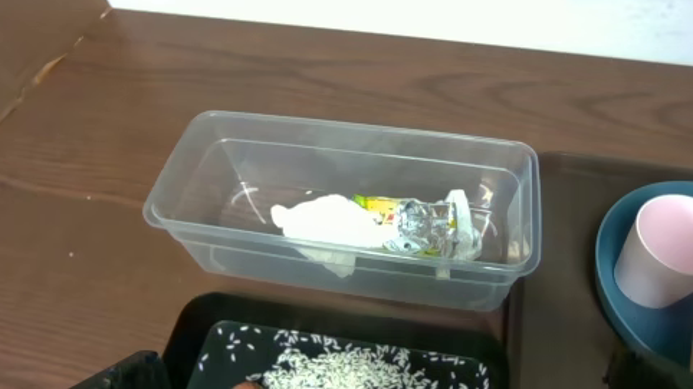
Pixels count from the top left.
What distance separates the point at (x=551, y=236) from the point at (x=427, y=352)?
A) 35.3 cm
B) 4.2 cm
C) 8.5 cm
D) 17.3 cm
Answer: D
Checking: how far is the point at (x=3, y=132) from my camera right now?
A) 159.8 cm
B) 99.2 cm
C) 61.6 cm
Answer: C
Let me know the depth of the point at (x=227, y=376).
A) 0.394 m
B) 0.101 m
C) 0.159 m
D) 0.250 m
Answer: A
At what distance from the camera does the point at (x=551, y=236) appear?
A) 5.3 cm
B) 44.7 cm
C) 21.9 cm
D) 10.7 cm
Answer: B
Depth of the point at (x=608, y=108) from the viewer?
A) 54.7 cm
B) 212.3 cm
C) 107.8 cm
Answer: A
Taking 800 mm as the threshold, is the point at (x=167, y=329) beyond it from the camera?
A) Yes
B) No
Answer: B
